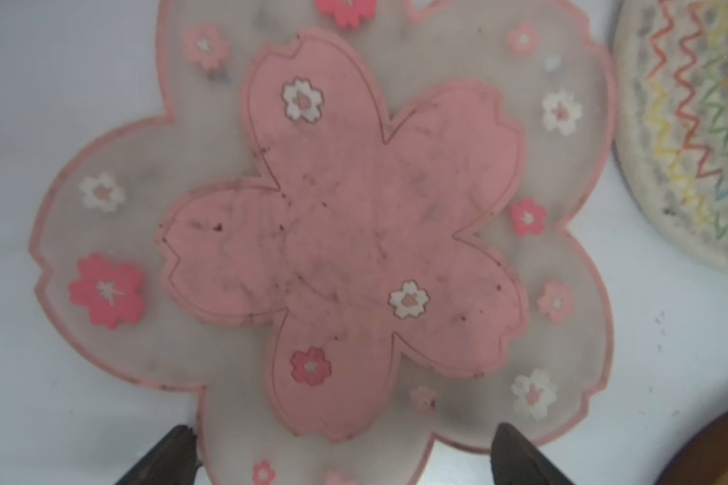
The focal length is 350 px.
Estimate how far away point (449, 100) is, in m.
0.093
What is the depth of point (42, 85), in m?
0.085
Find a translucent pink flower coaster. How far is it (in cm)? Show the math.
Location: (324, 235)
Edges: (31, 244), (583, 251)
Size in pixels = sqrt((583 - 31)^2 + (251 - 244)^2) = 552 px
Actual size: about 15.0 cm
Distance from the camera = focal length * actual size / size in pixels = 350 * 15.0 / 552 = 9.5 cm
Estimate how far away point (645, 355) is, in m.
0.109
